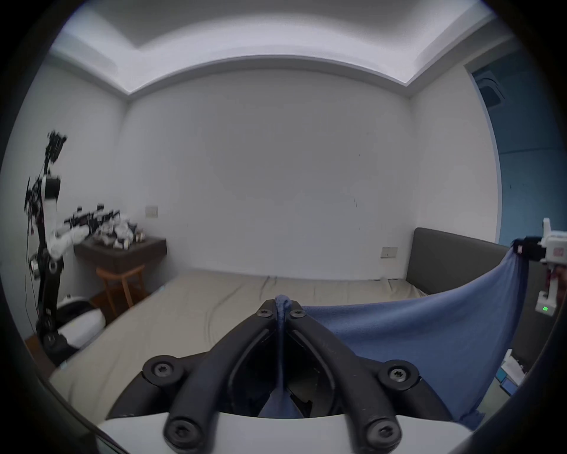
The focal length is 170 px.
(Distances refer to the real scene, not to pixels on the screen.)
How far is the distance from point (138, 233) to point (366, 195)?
6.487ft

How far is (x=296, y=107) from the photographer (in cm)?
114.7

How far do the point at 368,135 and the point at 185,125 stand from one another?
160.8 cm

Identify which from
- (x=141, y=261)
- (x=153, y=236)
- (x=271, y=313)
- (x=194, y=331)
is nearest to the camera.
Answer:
(x=271, y=313)

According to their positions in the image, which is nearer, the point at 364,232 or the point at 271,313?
the point at 271,313

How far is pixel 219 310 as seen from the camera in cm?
80.9

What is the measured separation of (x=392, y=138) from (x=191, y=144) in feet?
5.794

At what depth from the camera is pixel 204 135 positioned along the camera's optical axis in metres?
1.179

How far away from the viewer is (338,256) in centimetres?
129.9

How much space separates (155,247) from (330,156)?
1617 mm

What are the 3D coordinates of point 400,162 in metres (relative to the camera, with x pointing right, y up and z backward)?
(1.043, 0.581, -1.191)

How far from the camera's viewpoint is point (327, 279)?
1.316m

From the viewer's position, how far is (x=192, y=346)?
20.37 inches

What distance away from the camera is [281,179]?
1228mm

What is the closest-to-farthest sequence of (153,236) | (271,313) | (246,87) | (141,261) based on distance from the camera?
1. (271,313)
2. (141,261)
3. (246,87)
4. (153,236)

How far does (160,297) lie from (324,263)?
3.968ft

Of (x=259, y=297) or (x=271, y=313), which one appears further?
(x=259, y=297)

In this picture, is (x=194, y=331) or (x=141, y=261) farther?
(x=141, y=261)

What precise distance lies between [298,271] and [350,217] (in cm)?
59.4

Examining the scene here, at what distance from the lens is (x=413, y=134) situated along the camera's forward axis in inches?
45.11

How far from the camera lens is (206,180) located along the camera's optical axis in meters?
1.230

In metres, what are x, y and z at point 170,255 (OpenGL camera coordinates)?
(-1.043, -0.258, -1.315)

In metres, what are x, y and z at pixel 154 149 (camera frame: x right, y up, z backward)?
(-1.247, 0.751, -1.184)
